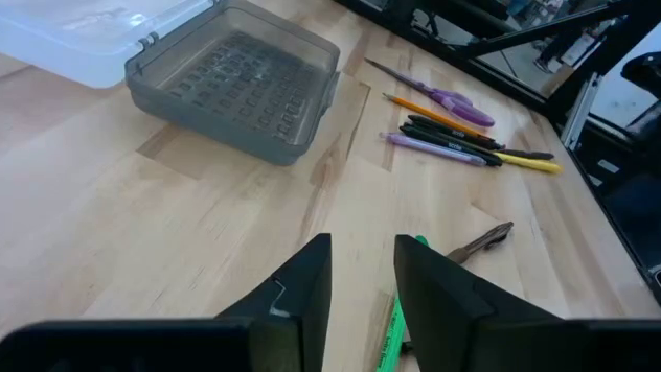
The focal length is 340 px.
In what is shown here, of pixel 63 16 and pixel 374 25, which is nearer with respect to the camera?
pixel 63 16

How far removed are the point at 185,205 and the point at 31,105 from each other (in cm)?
10.4

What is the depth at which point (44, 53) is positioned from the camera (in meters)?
0.209

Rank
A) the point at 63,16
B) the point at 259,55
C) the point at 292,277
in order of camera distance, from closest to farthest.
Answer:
the point at 292,277 → the point at 63,16 → the point at 259,55

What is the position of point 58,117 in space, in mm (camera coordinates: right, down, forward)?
(-155, -39, 193)

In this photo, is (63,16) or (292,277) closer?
(292,277)

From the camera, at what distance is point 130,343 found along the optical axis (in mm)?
35

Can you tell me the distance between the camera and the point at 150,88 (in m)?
0.215

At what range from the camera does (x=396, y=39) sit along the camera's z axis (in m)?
0.591

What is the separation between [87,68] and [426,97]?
36.9 centimetres

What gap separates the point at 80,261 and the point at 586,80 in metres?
0.773

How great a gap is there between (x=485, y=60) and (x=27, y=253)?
712 millimetres

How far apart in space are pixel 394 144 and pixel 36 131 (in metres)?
0.265

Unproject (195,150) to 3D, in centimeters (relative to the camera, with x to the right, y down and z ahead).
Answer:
(-8.7, -2.2, 21.7)

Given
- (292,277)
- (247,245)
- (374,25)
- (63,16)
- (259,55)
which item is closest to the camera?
(292,277)

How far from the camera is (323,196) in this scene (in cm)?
23.8

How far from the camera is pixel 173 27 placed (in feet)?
0.865

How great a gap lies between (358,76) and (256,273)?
0.291 metres

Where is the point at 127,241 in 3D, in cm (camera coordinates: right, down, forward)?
(-10.0, 2.8, 16.6)

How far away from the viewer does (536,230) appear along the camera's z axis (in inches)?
12.96

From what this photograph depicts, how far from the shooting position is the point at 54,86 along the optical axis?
0.206 metres

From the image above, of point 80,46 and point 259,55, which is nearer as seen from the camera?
point 80,46

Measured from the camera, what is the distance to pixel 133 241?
0.550 ft
